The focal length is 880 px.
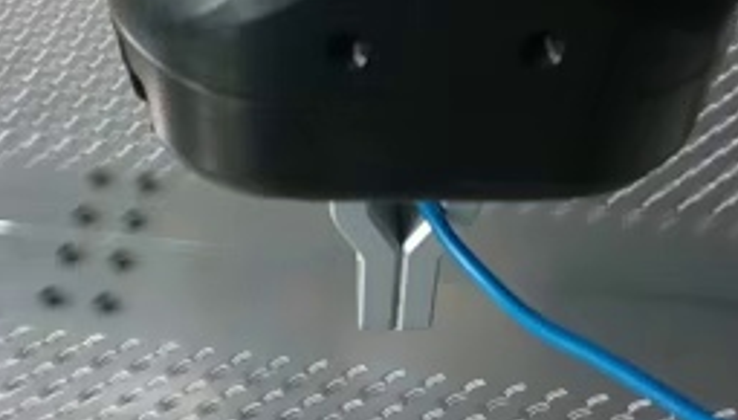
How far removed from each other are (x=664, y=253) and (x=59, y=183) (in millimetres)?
355

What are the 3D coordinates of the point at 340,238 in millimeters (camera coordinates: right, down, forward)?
(-17, 17, 503)

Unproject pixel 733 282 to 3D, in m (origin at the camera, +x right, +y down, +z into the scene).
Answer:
(0.198, 0.040, 0.487)

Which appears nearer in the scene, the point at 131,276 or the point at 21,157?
the point at 131,276

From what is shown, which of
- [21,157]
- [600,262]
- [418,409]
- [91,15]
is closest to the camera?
[418,409]

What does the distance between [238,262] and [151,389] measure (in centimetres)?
9.0

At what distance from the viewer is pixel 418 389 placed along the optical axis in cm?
43.9

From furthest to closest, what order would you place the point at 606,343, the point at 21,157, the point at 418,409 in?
1. the point at 21,157
2. the point at 606,343
3. the point at 418,409

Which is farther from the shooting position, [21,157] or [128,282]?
[21,157]

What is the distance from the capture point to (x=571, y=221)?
1.686ft

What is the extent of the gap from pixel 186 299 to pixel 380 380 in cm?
11.6

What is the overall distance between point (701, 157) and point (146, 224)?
337 mm

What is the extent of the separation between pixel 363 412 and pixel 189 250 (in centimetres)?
14.2

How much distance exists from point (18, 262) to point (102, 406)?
0.364 ft

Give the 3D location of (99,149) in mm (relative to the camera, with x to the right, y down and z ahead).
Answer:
(-168, -38, 547)

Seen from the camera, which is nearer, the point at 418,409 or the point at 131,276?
the point at 418,409

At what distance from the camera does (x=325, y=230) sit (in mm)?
507

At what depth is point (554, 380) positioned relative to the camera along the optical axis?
443 mm

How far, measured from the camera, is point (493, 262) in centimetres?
49.4

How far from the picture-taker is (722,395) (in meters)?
0.441

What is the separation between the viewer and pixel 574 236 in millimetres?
506

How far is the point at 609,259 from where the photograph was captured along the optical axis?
49.6 cm

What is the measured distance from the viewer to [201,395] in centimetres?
43.4
